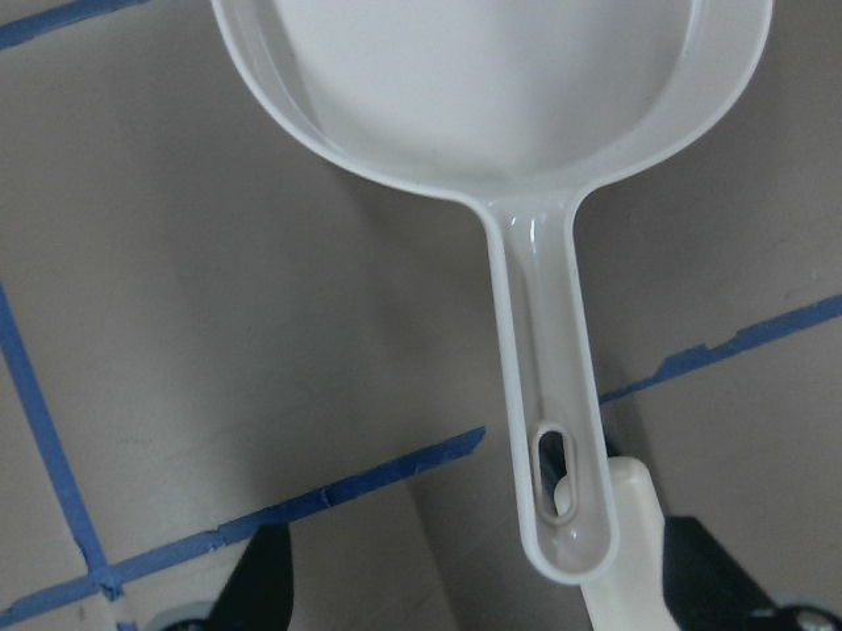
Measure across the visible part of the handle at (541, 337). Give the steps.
Real size ≈ 12.7 cm
Opposite edges: (527, 199), (566, 582)
Size in pixels = √((566 - 527)² + (582 - 199)²) = 385 px
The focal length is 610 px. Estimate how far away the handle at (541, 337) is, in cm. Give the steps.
Distance = focal length · real size / size in pixels = 610 · 12.7 / 385 = 20.1 cm
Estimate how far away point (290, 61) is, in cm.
26.8
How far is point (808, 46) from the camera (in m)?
0.286
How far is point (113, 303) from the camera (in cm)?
27.2
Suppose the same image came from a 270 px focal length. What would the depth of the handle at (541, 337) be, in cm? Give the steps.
Distance = focal length · real size / size in pixels = 270 · 12.7 / 385 = 8.9 cm
